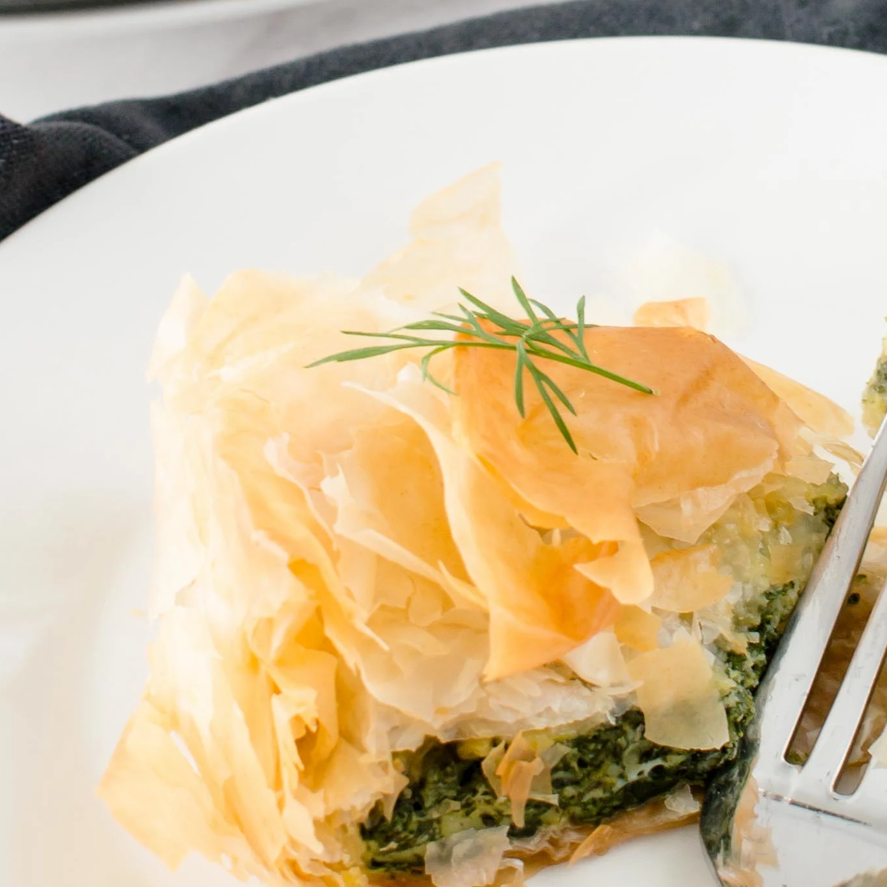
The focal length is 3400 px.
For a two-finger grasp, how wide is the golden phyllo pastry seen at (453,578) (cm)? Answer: 8.7 cm
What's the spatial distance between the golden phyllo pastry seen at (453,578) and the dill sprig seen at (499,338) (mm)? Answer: 35 mm
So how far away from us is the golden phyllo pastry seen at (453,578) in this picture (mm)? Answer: 456 mm
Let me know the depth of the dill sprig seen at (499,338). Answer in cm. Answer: 47.1 cm
